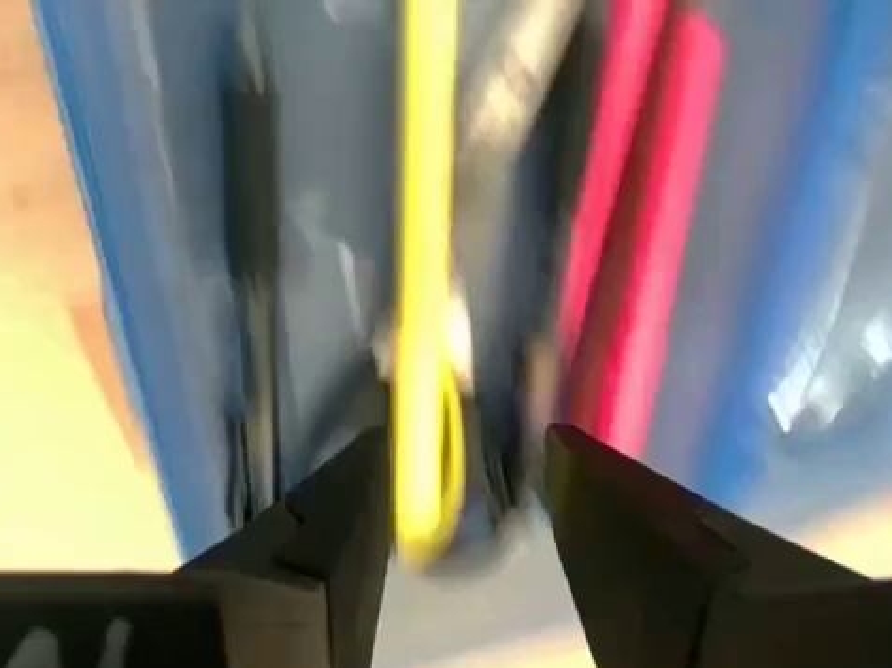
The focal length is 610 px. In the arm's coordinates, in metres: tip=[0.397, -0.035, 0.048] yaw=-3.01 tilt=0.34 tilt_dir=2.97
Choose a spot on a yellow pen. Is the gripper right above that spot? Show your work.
Yellow pen: at (429, 283)
Going straight down, the gripper lands at: (415, 373)
Error right in the image ≈ 0.003 m
Error up in the image ≈ 0.019 m
Image right, in the arm's axes = (cos(yaw), sin(yaw)) = (cos(-3.01), sin(-3.01)) = (-0.991, -0.131)
Image up, in the arm's axes = (-sin(yaw), cos(yaw)) = (0.131, -0.991)
Move = error right × image right + error up × image up = 0.003 × (-0.991, -0.131) + 0.019 × (0.131, -0.991) = (0.000, -0.019) m
Goal = tip + move = (0.397, -0.035) + (0.000, -0.019) = (0.397, -0.054) m
Distance to move = √(0.000² + (-0.019)²) = 0.019 m
Lined up (within 0.02 m)? 0.019 < 0.02, so yes
